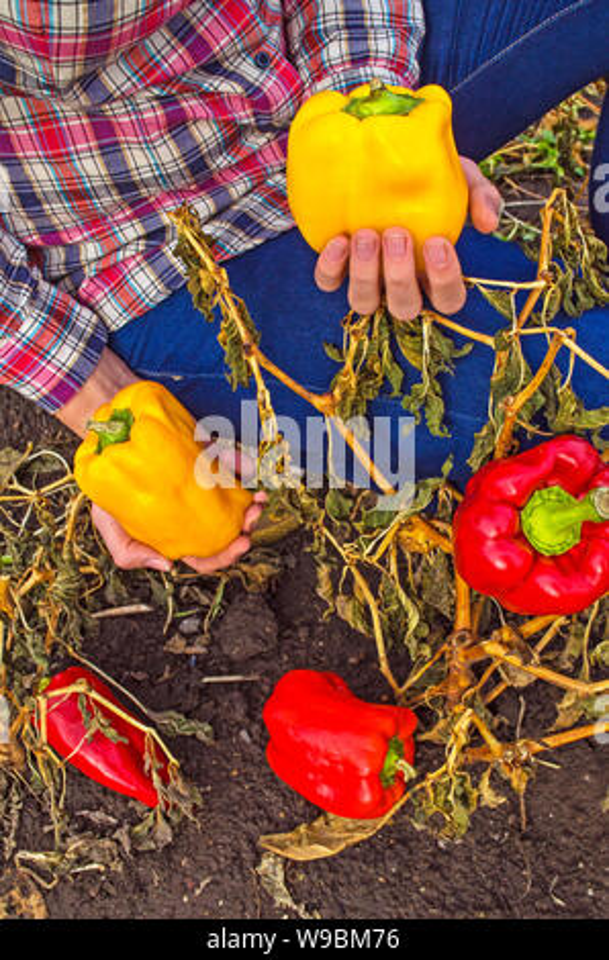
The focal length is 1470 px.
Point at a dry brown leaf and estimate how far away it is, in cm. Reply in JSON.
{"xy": [321, 836], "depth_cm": 87.7}
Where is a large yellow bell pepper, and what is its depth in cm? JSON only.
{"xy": [377, 164], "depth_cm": 74.4}
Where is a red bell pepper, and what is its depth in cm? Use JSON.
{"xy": [338, 744], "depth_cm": 85.3}
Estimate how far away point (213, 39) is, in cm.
80.7
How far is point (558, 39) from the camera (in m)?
0.884
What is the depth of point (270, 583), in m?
0.988
